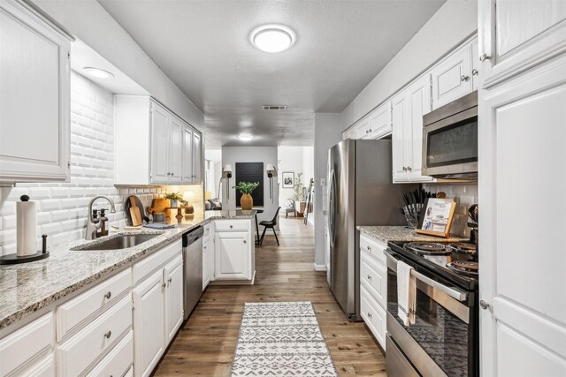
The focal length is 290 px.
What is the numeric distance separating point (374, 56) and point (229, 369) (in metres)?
2.76

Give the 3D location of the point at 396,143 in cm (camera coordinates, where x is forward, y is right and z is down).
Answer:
(265, 103, -41)

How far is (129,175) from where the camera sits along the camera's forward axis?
264cm

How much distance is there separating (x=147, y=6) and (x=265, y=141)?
5383 millimetres

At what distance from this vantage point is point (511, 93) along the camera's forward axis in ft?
3.32

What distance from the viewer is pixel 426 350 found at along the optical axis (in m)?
1.53

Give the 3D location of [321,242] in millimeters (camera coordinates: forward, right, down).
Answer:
(4430, 580, 814)

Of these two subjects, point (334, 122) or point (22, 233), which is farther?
point (334, 122)

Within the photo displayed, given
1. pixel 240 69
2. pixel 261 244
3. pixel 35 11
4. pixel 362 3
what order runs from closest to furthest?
1. pixel 35 11
2. pixel 362 3
3. pixel 240 69
4. pixel 261 244

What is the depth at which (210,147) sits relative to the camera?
27.4 ft

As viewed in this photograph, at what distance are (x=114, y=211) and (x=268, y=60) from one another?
5.86ft

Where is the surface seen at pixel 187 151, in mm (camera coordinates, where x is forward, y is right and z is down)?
(3746, -1224, -474)

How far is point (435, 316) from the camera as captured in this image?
4.78ft

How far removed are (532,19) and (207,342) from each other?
2.74 metres

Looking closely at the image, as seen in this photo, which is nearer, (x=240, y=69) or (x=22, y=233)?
(x=22, y=233)

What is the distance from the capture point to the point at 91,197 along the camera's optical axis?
2.28 meters

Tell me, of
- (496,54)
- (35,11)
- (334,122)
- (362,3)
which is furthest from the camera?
(334,122)

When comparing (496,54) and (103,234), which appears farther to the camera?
(103,234)

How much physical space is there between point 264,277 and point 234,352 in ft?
6.22

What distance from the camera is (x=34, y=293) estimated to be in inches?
40.3

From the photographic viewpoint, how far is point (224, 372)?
2025 millimetres

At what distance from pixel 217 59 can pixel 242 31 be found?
54cm

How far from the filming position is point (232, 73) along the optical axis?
115 inches
